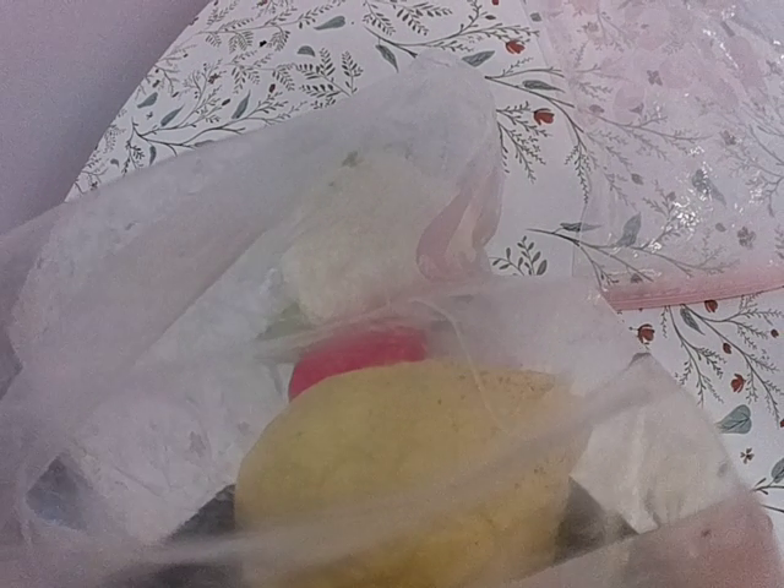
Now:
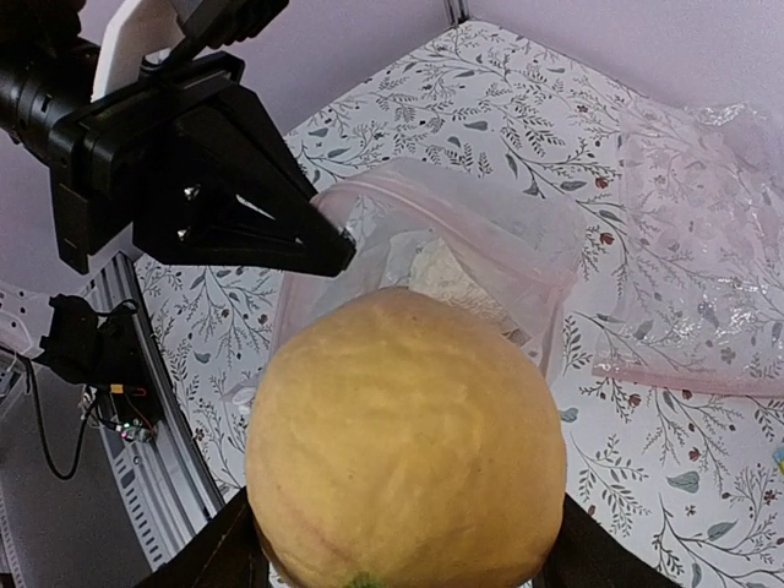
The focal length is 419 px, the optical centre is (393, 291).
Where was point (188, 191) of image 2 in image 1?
moved
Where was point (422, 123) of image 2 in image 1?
[262, 44]
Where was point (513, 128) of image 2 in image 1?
[379, 12]
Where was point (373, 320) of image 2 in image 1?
moved
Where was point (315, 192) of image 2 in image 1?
moved
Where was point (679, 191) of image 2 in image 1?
[620, 37]
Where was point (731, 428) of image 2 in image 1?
[774, 333]
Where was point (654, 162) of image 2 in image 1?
[576, 8]
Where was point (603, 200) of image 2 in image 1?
[523, 67]
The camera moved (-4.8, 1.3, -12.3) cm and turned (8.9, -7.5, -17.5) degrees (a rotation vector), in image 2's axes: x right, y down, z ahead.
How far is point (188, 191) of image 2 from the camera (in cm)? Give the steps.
Match in image 1: it moved, so can't triangulate
Estimated depth ~ 13.2 cm
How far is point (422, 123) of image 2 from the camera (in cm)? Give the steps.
Match in image 1: (262, 44)
Lens distortion: too large to triangulate
Estimated depth ~ 52.4 cm
